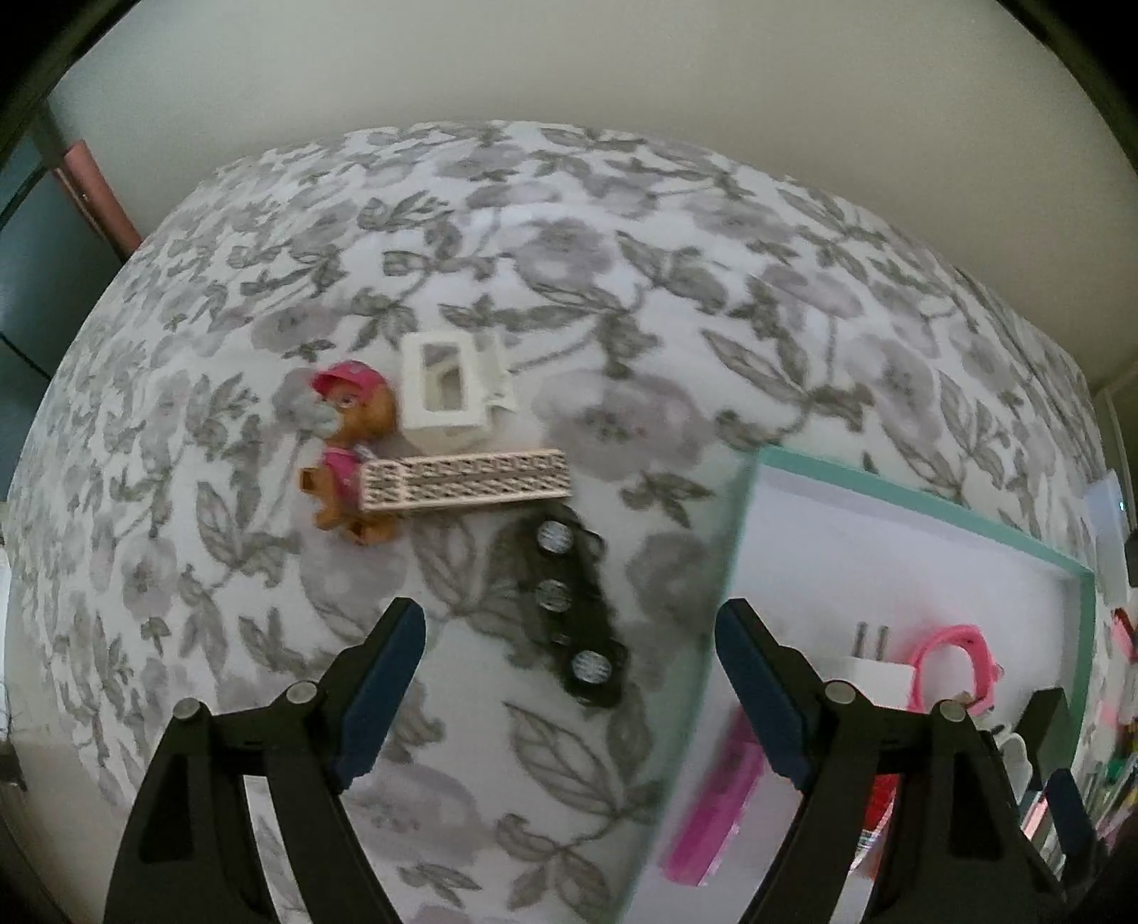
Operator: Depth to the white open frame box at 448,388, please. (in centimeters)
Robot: 18 centimeters
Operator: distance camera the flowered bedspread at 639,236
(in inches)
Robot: 9 inches
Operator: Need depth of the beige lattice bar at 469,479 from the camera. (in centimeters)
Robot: 16 centimeters
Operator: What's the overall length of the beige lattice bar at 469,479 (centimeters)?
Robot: 8 centimeters
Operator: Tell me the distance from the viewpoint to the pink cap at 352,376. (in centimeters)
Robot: 17 centimeters
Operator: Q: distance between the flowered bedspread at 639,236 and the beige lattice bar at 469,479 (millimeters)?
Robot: 188 millimeters
